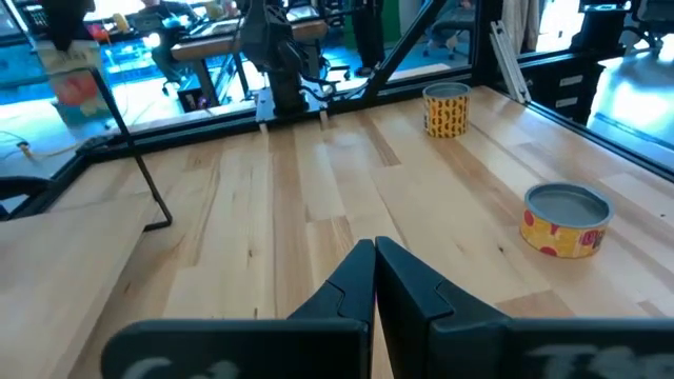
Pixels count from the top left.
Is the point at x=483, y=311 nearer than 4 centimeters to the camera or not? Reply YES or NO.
NO
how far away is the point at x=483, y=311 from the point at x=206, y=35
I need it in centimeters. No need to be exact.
198
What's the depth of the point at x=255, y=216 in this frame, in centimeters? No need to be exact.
39
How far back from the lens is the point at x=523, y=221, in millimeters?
298
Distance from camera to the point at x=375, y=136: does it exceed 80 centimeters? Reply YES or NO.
NO
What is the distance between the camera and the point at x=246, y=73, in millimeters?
2812
